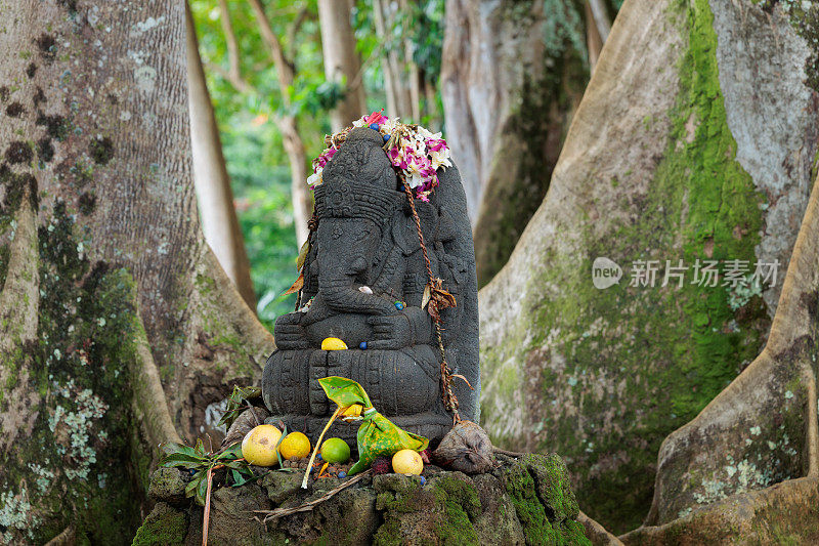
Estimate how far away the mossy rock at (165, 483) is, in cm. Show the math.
Opposite edges: (149, 484), (186, 484)
Actual span ≈ 16.1 cm
Apparent span = 186 − 149 = 37 px
Focal length ≈ 880 px
Depth = focal length × actual span ÷ apparent span = 880 × 16.1 ÷ 37 = 382.9 cm
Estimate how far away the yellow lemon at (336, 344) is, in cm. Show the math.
Opposite edges: (320, 346), (347, 345)
Actual span ≈ 12.4 cm
Apparent span = √((347 − 320)² + (346 − 345)²) = 27 px
Depth = focal length × actual span ÷ apparent span = 880 × 12.4 ÷ 27 = 404.1 cm
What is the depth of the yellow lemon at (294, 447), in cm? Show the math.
Opposite edges: (278, 447), (311, 447)
Actual span ≈ 14.6 cm
Apparent span = 311 − 278 = 33 px
Depth = focal length × actual span ÷ apparent span = 880 × 14.6 ÷ 33 = 389.3 cm
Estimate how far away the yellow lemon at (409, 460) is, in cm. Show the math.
Opposite edges: (391, 462), (423, 462)
Actual span ≈ 13.4 cm
Apparent span = 423 − 391 = 32 px
Depth = focal length × actual span ÷ apparent span = 880 × 13.4 ÷ 32 = 368.5 cm
